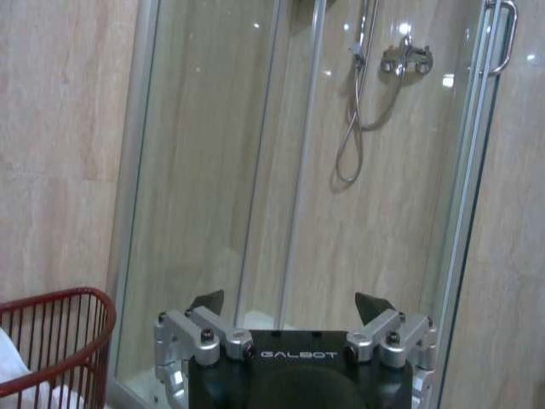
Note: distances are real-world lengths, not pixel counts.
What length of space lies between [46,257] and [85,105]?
272mm

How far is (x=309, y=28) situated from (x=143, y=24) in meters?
0.951

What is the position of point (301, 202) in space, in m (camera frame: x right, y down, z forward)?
(0.129, -0.011, 1.428)

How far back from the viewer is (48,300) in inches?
24.65

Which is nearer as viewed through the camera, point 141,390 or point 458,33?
point 141,390

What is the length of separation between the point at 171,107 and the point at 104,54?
175mm

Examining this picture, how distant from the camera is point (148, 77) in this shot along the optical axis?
2.433ft

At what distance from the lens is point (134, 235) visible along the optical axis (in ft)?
2.484

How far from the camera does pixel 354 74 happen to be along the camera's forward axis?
1.350 metres

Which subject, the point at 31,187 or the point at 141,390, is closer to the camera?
the point at 31,187

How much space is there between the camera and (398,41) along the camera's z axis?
128.4cm

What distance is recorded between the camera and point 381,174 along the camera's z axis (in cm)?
128.5

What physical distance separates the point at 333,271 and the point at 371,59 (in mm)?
781

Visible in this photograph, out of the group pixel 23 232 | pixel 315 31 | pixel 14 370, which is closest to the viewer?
pixel 14 370

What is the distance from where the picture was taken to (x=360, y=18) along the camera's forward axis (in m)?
1.353

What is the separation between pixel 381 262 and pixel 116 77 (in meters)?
1.134

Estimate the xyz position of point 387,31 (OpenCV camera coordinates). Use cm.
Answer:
(51.7, -60.7, 130.4)

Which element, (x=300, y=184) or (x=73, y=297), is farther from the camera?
(x=300, y=184)

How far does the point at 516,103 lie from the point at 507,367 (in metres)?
0.775

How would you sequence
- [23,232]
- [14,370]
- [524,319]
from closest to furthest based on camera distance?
1. [14,370]
2. [23,232]
3. [524,319]

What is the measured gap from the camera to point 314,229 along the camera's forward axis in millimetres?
1397

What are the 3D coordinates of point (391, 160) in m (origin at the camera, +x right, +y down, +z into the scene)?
(0.523, -0.152, 1.271)

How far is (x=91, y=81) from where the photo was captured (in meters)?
0.647
